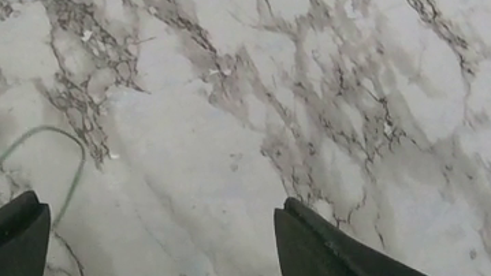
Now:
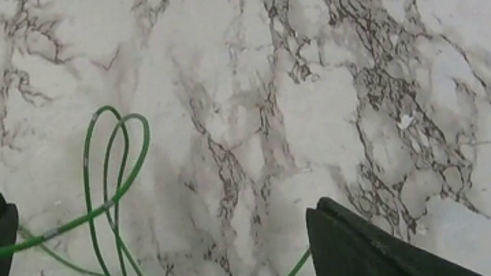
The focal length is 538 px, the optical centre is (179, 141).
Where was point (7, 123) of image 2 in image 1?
out of view
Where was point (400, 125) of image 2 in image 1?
[83, 38]
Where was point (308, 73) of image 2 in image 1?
[11, 10]
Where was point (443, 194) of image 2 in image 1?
[117, 83]
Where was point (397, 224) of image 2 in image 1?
[86, 112]
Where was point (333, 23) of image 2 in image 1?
out of view
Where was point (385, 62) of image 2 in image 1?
out of view
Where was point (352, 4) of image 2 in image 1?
out of view
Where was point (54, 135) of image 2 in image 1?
out of view
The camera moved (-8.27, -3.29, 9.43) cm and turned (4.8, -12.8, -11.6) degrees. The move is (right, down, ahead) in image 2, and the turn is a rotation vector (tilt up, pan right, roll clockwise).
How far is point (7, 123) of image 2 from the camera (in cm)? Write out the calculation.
Same point in image 1: out of view, so can't triangulate
Depth by eye: about 29.1 cm
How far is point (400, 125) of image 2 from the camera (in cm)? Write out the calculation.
Same point in image 1: (83, 38)
Lens distortion: small
Without the rotation = (83, 38) rotated by (-4.8, 12.8, 11.6) degrees = (221, 80)
Disparity in x = 221 - 400 = -179 px
Pixels from centre = 221 - 179 = 42 px
Depth = (focal length * move right - pixels from centre * move ahead) / disparity = (538 * (-8.27) - 42 * 9.43) / (-179) = (-4449.26 - 396.06) / (-179) = -4845.32 / (-179) = 27.1 cm
